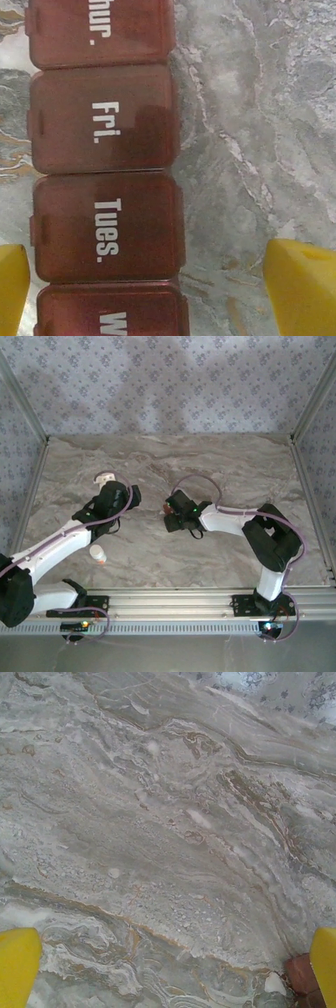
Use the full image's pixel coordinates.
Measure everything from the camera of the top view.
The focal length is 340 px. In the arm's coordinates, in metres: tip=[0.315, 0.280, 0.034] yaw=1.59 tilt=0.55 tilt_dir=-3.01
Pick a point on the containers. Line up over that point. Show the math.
Containers: at (103, 155)
Where the gripper would land: (146, 258)
Offset right in the image ≈ -0.010 m
Offset up in the image ≈ 0.028 m
Image right, in the arm's axes = (cos(yaw), sin(yaw)) = (cos(1.59), sin(1.59)) = (-0.019, 1.000)
Image up, in the arm's axes = (-sin(yaw), cos(yaw)) = (-1.000, -0.019)
Move = offset right * image right + offset up * image up = -0.010 * (-0.019, 1.000) + 0.028 * (-1.000, -0.019) = (-0.028, -0.011) m
Target = tip + move = (0.315, 0.280) + (-0.028, -0.011) = (0.287, 0.269) m
Distance to move = sqrt((-0.028)^2 + (-0.011)^2) = 0.030 m
Lined up before moving (within 0.02 m)? 0.030 >= 0.02, so no
